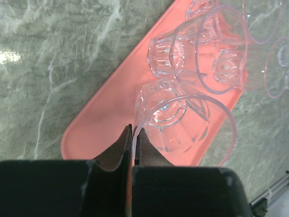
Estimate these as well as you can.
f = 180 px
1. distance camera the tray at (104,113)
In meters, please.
0.212 meters
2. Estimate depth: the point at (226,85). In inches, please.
12.7 inches
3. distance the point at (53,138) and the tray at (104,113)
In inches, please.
2.4 inches
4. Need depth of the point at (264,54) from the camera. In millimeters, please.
390 millimeters
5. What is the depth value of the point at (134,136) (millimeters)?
120 millimeters
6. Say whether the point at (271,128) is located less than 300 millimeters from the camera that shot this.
no
